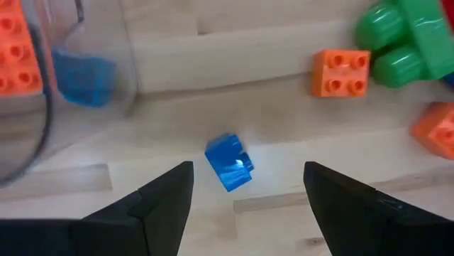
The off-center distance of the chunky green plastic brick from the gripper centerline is 10.1cm right.
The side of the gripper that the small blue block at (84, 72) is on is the left.
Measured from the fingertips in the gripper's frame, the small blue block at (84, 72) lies 10.2cm left, 4.1cm up and 5.1cm forward.
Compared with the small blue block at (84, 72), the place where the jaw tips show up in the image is lower.
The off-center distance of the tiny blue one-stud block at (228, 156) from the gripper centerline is 1.1cm left.
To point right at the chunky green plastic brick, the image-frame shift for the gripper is up.
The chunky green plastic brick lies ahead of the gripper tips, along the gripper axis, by 6.3cm.
